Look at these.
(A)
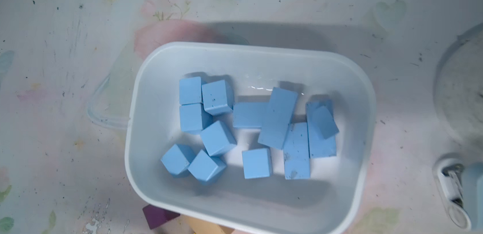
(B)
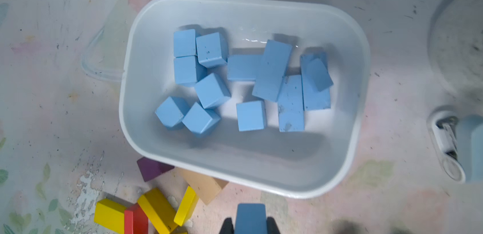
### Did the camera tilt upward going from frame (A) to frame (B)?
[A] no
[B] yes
A

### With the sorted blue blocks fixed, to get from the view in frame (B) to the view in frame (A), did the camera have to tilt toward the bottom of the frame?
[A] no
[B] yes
A

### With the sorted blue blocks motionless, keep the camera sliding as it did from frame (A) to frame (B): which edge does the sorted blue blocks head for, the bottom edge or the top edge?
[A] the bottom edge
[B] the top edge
B

